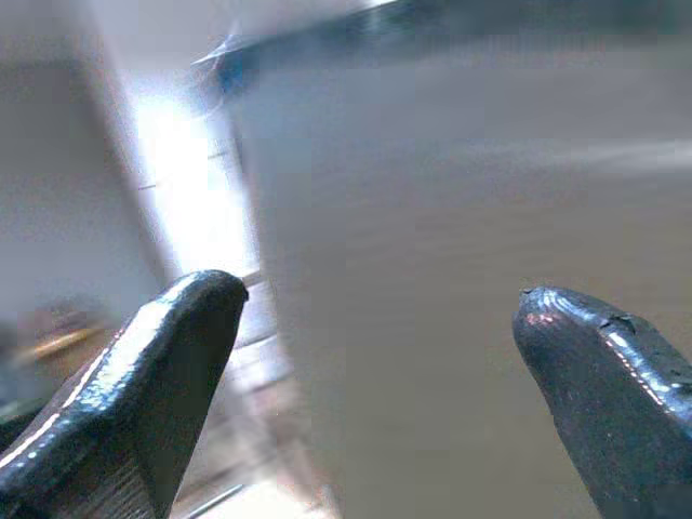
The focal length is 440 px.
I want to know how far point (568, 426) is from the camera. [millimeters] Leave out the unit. 85
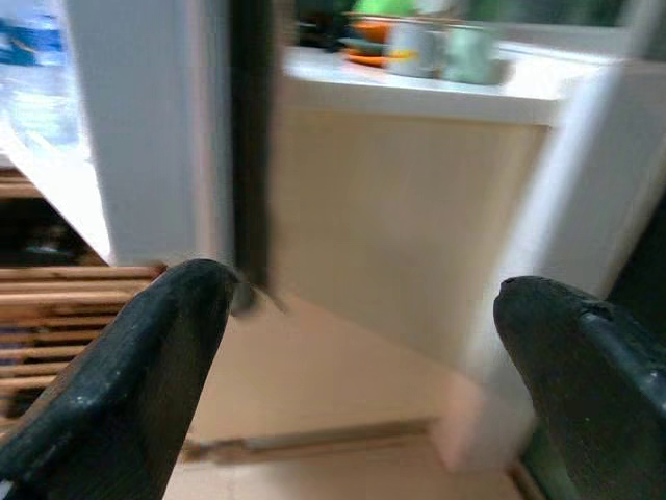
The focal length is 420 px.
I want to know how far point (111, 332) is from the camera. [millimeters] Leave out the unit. 65
